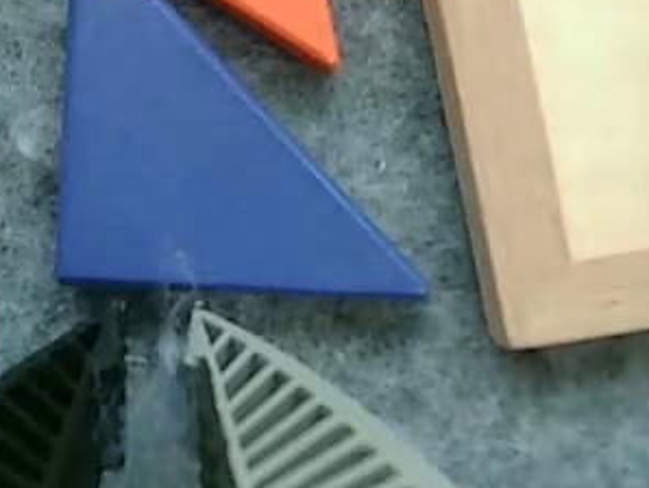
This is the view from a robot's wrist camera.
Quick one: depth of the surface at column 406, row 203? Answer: The distance between the lens and the surface at column 406, row 203 is 13.4 centimeters.
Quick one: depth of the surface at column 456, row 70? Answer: The distance between the lens and the surface at column 456, row 70 is 12.5 centimeters.
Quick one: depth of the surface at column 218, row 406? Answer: The distance between the lens and the surface at column 218, row 406 is 10.5 centimeters.
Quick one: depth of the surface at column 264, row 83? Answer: The distance between the lens and the surface at column 264, row 83 is 13.2 centimeters.
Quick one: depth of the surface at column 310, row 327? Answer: The distance between the lens and the surface at column 310, row 327 is 13.2 centimeters.
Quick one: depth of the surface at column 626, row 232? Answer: The distance between the lens and the surface at column 626, row 232 is 13.3 centimeters.
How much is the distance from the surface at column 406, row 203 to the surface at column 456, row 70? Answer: The distance from the surface at column 406, row 203 to the surface at column 456, row 70 is 1.9 centimeters.
